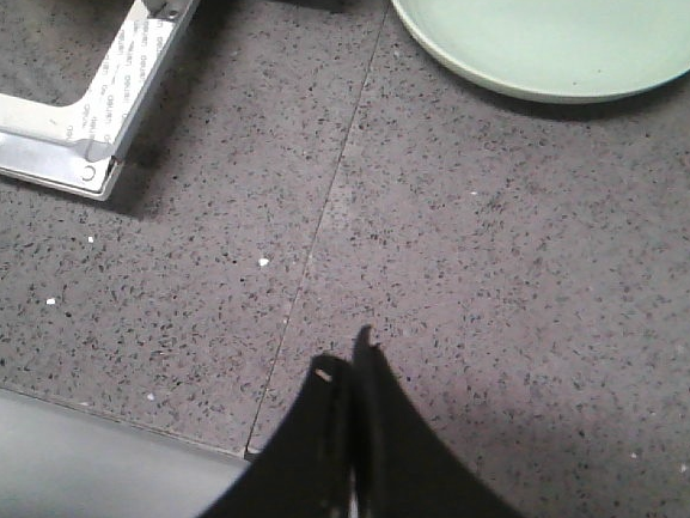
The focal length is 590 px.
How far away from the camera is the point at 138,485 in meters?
0.252

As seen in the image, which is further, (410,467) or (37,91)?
(37,91)

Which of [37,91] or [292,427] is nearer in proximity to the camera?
[292,427]

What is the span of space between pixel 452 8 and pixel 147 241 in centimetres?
21.8

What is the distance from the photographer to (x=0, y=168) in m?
0.274

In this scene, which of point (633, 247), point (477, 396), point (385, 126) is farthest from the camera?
point (385, 126)

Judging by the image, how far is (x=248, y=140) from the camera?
12.52 inches

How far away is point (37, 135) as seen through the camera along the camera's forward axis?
11.09 inches

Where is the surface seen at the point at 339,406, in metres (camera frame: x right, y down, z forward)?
(-0.001, 0.023, 0.092)

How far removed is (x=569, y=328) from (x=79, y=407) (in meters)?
0.225

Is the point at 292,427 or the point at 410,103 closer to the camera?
the point at 292,427

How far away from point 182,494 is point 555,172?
0.234 meters

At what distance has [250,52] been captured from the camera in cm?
34.2

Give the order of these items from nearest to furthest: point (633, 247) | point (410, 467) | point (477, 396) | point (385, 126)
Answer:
point (410, 467) < point (477, 396) < point (633, 247) < point (385, 126)

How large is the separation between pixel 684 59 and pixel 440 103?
129 mm

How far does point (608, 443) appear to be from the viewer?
0.840 ft

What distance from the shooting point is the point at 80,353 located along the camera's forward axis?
0.901 feet

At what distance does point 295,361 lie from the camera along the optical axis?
10.69 inches

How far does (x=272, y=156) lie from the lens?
12.37 inches

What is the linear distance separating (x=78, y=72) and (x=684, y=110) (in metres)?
0.339

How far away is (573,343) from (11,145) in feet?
0.911

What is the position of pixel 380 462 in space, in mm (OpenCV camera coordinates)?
(5, 26, 77)

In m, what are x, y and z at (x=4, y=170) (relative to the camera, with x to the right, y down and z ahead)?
(-0.159, -0.041, 0.275)
